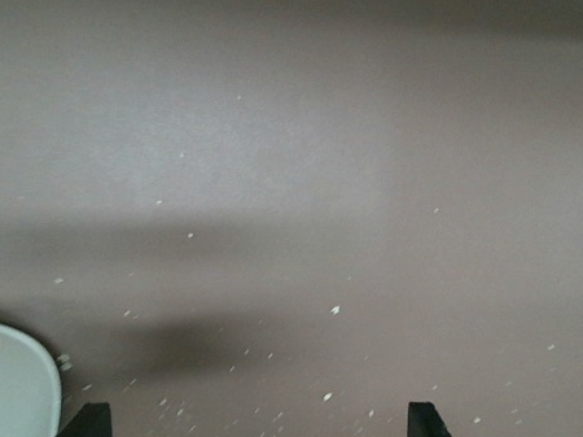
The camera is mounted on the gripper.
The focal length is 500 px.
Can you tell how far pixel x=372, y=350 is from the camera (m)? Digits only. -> 0.398
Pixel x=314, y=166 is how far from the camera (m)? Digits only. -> 0.378
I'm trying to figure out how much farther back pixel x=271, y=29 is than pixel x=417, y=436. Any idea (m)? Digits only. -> 0.231
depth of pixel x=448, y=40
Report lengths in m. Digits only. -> 0.396
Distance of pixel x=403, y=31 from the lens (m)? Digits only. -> 0.387
